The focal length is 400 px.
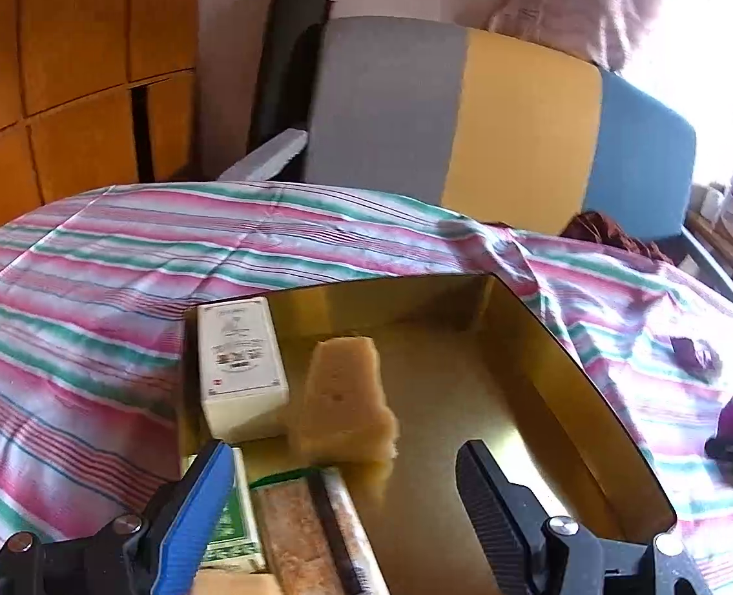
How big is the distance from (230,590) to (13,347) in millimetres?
348

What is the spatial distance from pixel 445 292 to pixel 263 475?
0.22 metres

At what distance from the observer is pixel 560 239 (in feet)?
1.96

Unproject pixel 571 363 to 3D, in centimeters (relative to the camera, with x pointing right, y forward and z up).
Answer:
(15.9, 27.4, -4.7)

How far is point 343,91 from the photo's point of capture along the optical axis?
94.5cm

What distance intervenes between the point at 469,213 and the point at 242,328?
2.836 ft

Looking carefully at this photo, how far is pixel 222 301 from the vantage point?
0.942ft

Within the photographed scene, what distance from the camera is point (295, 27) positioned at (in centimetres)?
94.2

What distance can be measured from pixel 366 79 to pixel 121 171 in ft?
2.33

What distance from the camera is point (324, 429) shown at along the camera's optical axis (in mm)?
211

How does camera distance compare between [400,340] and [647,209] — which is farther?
[647,209]

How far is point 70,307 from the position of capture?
33.8 cm

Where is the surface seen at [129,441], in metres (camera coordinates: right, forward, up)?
(-0.167, 0.231, -0.099)

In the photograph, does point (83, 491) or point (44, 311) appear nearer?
point (83, 491)

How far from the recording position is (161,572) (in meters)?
0.06

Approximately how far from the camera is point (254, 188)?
548mm

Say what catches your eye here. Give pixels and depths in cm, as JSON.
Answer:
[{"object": "wrapped snack bar", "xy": [321, 546], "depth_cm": 17.4}, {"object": "white carton", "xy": [240, 362], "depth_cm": 24.1}, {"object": "brown sponge", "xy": [343, 407], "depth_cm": 22.1}, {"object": "green packet", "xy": [230, 526], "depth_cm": 17.0}, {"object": "gold-lined box", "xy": [579, 397], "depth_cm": 26.7}]

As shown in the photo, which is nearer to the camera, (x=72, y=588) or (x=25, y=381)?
(x=72, y=588)
